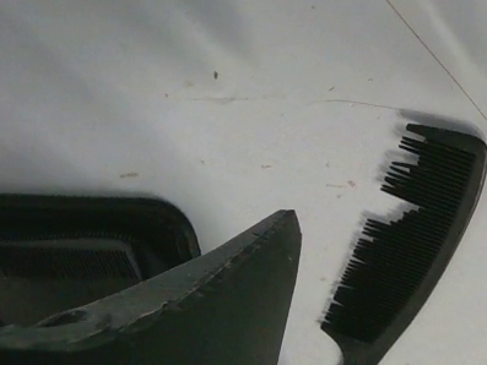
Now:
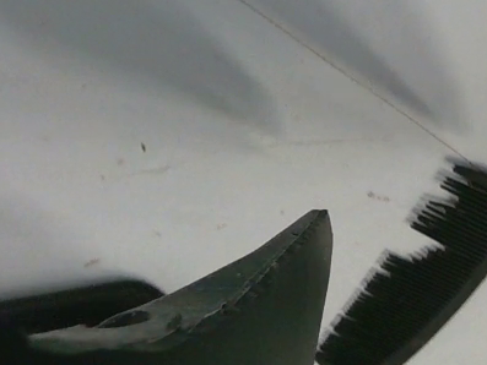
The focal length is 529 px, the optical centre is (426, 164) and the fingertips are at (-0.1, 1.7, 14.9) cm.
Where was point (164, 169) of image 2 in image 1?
[229, 100]
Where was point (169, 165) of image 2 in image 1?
[235, 97]
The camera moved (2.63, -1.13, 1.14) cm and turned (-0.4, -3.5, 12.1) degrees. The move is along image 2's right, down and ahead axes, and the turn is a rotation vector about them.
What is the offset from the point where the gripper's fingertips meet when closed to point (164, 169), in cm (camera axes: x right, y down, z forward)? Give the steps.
Match in image 1: (229, 100)
Lens distortion: small
Corrected for the turn = (229, 100) rotated by (0.4, 3.5, -12.1) degrees = (256, 136)
Shift in x = 256 - 164 = 92 px
Pixels from centre = 256 - 426 = -170 px
Depth = (focal length * move right - pixels from centre * move ahead) / shift = (529 * 2.63 - (-170) * 1.14) / 92 = (1391.27 - (-193.8)) / 92 = 1585.07 / 92 = 17.2 cm
Right of the camera = (x - centre x) * depth / focal length = (164 - 426) * 17.2 / 529 = -8.5 cm
Down from the camera = (y - centre y) * depth / focal length = (169 - 164) * 17.2 / 529 = 0.2 cm
From the fingertips = (right, down, depth) - fingertips = (-8.5, 0.2, 17.2) - (-0.1, 1.7, 14.9) = (-8.4, -1.5, 2.3) cm
Between the fingers? no
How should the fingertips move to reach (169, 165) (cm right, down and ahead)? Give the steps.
Match in image 1: (235, 97)
Lens distortion: small
Corrected for the turn = (235, 97) rotated by (0.4, 3.5, -12.1) degrees = (261, 132)
Shift in x = 261 - 169 = 92 px
Pixels from centre = 261 - 426 = -165 px
Depth = (focal length * move right - pixels from centre * move ahead) / shift = (529 * 2.63 - (-165) * 1.14) / 92 = (1391.27 - (-188.1)) / 92 = 1579.37 / 92 = 17.2 cm
Right of the camera = (x - centre x) * depth / focal length = (169 - 426) * 17.2 / 529 = -8.4 cm
Down from the camera = (y - centre y) * depth / focal length = (165 - 164) * 17.2 / 529 = 0.0 cm
From the fingertips = (right, down, depth) - fingertips = (-8.4, 0.0, 17.2) - (-0.1, 1.7, 14.9) = (-8.3, -1.7, 2.3) cm
Between the fingers? no
